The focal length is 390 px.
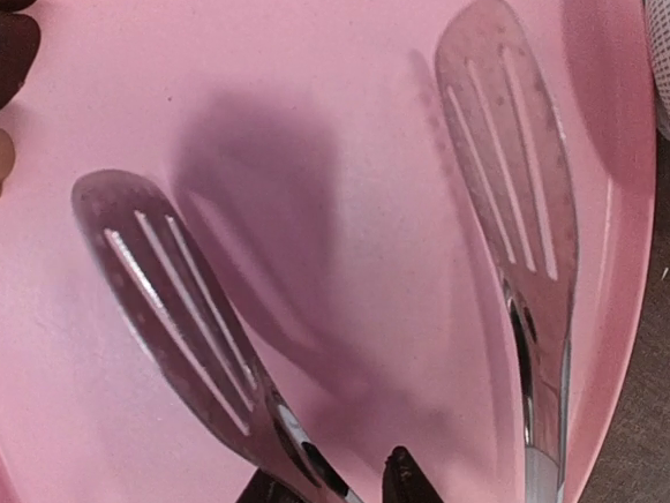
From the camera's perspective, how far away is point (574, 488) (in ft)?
0.346

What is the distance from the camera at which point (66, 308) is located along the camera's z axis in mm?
88

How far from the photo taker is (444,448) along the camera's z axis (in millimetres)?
107

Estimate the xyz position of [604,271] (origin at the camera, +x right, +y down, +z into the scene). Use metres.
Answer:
(0.083, 0.006, 0.101)

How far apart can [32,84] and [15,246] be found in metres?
0.045

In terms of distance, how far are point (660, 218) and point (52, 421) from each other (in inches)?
8.49

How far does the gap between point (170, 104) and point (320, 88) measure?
36 millimetres

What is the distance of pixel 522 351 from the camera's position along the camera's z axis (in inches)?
4.05

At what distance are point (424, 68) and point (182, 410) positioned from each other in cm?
11.0

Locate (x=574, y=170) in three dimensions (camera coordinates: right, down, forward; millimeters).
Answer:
(69, -23, 96)

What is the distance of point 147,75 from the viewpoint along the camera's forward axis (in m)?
0.081

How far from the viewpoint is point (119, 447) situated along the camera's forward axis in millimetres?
96

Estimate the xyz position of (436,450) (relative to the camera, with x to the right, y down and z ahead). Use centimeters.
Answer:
(3.1, 6.1, 10.6)

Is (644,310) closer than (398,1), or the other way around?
(398,1)

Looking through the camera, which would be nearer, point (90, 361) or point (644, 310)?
point (90, 361)

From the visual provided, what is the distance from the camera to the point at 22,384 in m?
0.090

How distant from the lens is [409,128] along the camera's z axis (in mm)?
90

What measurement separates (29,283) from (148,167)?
0.049 metres

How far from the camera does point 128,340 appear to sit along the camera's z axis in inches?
3.60

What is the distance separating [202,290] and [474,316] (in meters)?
0.070
